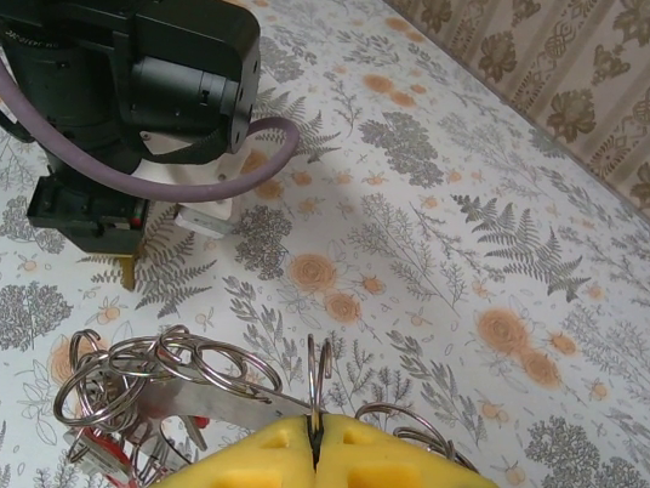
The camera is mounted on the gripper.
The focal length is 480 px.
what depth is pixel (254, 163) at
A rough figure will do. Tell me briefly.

0.49 metres.

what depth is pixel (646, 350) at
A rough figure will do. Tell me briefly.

0.43 metres.

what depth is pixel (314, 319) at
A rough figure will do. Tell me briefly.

0.39 metres.

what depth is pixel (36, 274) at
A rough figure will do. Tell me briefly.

0.36 metres.

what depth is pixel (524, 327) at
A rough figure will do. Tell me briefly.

0.42 metres.

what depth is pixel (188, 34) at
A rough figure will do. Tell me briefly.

0.21 metres.

